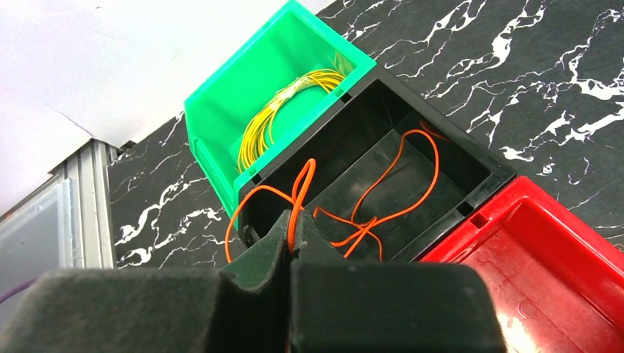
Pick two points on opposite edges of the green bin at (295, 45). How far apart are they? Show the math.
Actual size ≈ 18.3 cm
Edge pixels: (200, 166), (331, 28)
Size in pixels = √((331 - 200)² + (166 - 28)²) = 190 px
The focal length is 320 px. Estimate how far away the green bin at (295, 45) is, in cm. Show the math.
Depth = focal length · actual size / size in pixels = 320 · 18.3 / 190 = 30.8 cm
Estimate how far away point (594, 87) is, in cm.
24.5
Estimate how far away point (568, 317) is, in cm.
20.4
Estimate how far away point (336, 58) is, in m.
0.28
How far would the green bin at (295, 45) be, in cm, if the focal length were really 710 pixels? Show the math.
Depth = focal length · actual size / size in pixels = 710 · 18.3 / 190 = 68.4 cm
